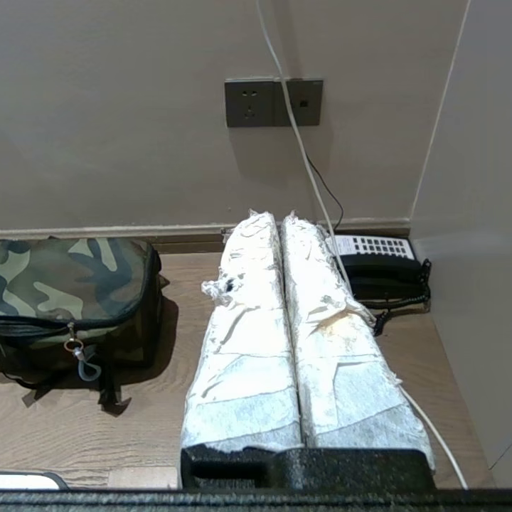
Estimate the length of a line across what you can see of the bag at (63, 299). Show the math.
Actual size ≈ 27.4 cm
Opposite edges: (39, 386), (80, 239)
Apparent size = √((80 - 39)² + (386 - 239)²) = 153 px
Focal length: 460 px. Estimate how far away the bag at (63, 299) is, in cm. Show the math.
Distance from the camera = focal length × actual size / apparent size = 460 × 27.4 / 153 = 82.4 cm
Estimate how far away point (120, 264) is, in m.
0.814
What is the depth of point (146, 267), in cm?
81.5
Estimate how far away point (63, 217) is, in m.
1.020
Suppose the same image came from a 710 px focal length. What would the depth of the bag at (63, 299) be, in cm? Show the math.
Distance from the camera = focal length × actual size / apparent size = 710 × 27.4 / 153 = 127.2 cm
